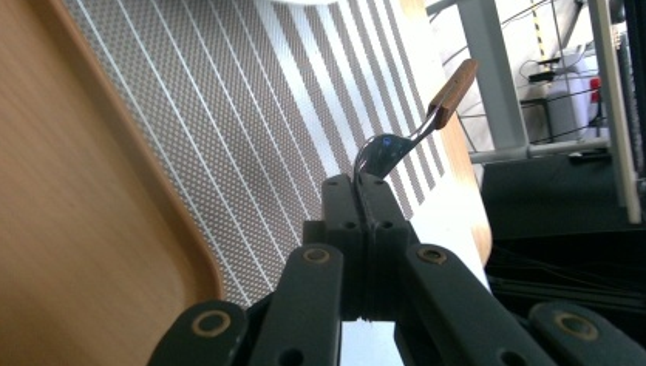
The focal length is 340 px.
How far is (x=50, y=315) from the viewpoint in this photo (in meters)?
0.10

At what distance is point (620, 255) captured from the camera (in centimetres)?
164.9

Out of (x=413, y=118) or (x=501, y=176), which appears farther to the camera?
(x=501, y=176)

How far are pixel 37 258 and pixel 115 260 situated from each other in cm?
2.0

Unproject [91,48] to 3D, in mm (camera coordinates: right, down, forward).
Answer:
(-76, -44, 109)

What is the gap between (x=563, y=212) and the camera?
189.9 centimetres

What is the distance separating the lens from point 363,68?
224mm

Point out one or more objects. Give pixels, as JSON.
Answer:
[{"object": "wood-handled fork", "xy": [452, 93]}]

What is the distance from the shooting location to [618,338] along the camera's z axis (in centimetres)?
5.1

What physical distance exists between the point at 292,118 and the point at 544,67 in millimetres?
4329

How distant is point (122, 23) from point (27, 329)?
10.0 centimetres

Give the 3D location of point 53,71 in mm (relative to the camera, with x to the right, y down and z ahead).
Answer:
(-80, -33, 99)

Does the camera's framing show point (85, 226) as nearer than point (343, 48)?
Yes

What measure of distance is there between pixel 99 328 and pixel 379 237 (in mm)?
94

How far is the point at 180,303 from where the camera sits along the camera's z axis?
0.12m

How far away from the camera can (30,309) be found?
0.308 feet

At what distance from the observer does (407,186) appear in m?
0.26

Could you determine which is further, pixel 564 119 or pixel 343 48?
pixel 564 119
